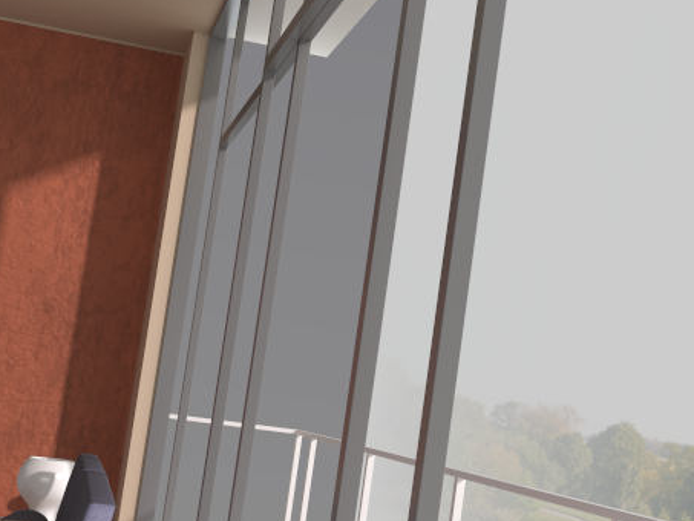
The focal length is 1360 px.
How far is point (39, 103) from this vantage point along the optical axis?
7.92m

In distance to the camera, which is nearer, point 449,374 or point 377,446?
point 449,374

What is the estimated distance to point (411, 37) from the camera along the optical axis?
2642mm

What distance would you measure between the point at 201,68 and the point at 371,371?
5.19 m

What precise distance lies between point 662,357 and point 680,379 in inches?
19.5

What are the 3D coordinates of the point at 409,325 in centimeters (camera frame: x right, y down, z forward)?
(118, 122, 2543)

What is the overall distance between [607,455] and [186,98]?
17.2m

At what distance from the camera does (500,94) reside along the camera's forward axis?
25.3 metres

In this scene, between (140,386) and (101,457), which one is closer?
(140,386)

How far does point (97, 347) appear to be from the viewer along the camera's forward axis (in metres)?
7.88

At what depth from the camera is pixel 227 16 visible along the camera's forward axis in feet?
23.1

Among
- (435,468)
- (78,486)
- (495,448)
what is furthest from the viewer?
(495,448)

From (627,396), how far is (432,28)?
8091 millimetres

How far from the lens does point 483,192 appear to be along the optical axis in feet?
82.6

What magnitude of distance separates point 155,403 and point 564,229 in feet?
58.2

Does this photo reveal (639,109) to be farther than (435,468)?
Yes

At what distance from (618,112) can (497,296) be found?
3985 millimetres

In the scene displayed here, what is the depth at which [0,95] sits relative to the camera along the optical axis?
7888 mm

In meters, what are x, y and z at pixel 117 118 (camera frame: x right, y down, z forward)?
(-1.31, -0.81, 8.01)

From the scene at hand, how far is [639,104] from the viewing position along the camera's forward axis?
24.0 meters

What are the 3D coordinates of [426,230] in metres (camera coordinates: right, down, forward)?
(1.51, -0.56, 25.59)

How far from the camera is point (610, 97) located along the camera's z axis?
2430 cm

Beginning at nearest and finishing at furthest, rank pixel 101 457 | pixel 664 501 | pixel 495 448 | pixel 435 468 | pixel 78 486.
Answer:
pixel 435 468, pixel 78 486, pixel 101 457, pixel 664 501, pixel 495 448
